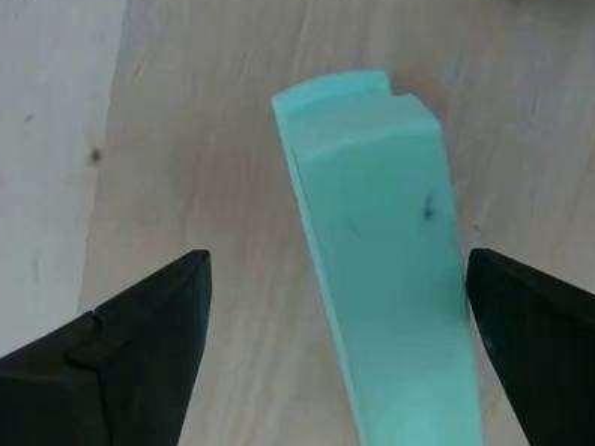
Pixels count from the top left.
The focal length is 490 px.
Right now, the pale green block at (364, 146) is 3.3 centimetres from the gripper tips.
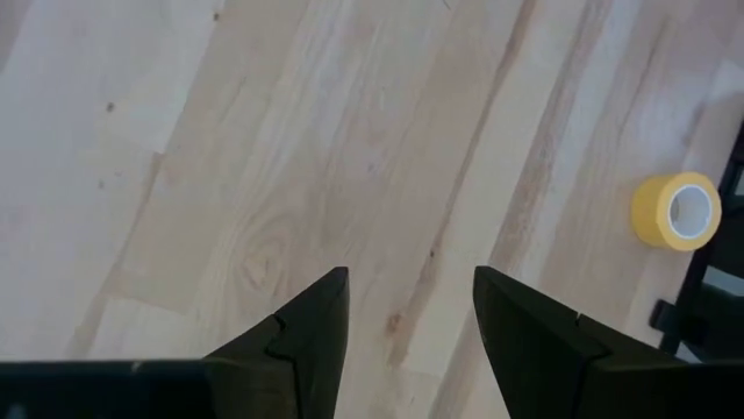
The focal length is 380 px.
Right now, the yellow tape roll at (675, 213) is 29.7 centimetres from the gripper tips.
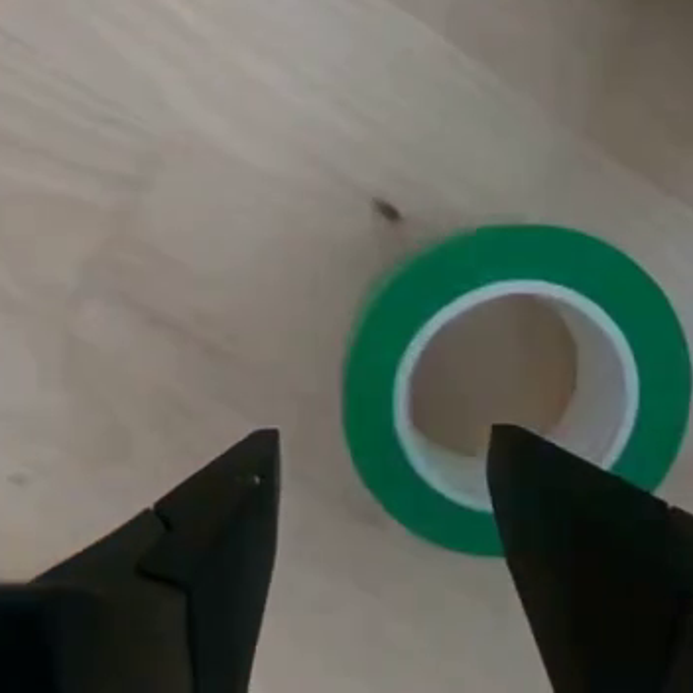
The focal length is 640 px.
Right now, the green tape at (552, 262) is 4.3 centimetres from the gripper tips.
